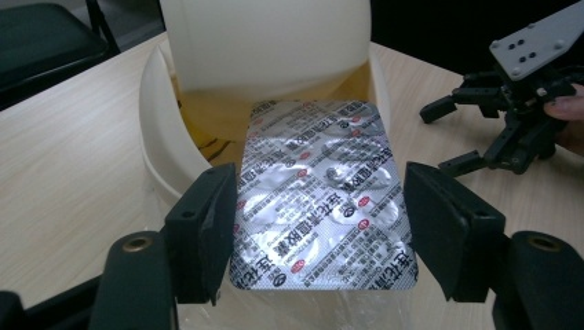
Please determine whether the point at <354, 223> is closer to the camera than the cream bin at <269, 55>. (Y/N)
Y
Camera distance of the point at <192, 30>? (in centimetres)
The point at <192, 30> sits about 10.6 centimetres away.
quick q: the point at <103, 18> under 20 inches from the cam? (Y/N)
N
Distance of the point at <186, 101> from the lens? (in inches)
Somewhere near 5.0 inches.
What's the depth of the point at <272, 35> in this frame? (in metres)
It's about 0.111 metres away.
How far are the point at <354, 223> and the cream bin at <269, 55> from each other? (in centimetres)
7.0 centimetres
